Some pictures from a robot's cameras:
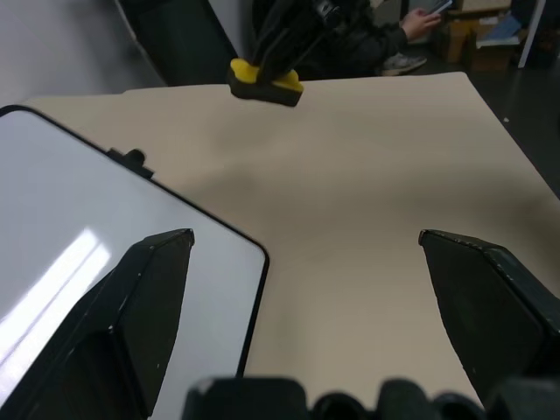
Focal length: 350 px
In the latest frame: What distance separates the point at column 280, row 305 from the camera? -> The point at column 280, row 305 appears at a camera distance of 26.3 centimeters.
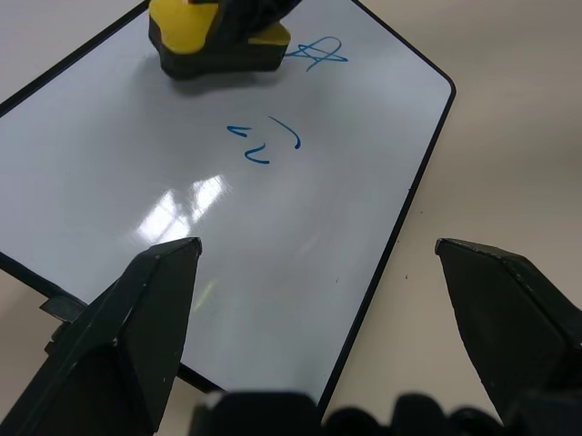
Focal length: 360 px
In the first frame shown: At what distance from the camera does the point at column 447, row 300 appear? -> The point at column 447, row 300 has a depth from the camera of 8.8 centimeters.
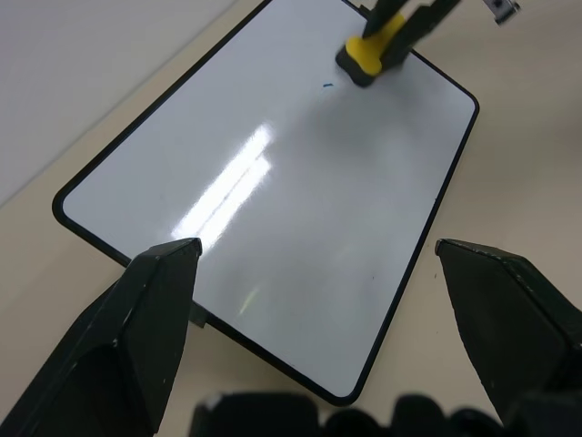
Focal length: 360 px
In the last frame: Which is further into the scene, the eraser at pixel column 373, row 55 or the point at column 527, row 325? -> When the eraser at pixel column 373, row 55 and the point at column 527, row 325 are compared by camera distance, the farther is the eraser at pixel column 373, row 55.
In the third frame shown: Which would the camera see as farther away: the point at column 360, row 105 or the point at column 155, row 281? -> Of the point at column 360, row 105 and the point at column 155, row 281, the more distant from the viewpoint is the point at column 360, row 105.
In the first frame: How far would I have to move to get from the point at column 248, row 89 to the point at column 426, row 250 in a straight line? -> The segment joining the point at column 248, row 89 and the point at column 426, row 250 has a length of 24.0 centimeters.
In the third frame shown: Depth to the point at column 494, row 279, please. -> The point at column 494, row 279 appears at a camera distance of 7.7 centimeters.
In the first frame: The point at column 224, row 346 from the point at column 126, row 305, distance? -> Measured point to point, the point at column 224, row 346 and the point at column 126, row 305 are 17.6 centimeters apart.
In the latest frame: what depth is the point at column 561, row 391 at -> The point at column 561, row 391 is at a depth of 6.1 centimeters.
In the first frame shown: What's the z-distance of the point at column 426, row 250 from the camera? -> Looking through the camera, the point at column 426, row 250 is about 10.2 centimeters away.
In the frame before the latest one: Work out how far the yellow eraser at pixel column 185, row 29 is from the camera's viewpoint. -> The distance from the camera to the yellow eraser at pixel column 185, row 29 is 17.9 centimeters.
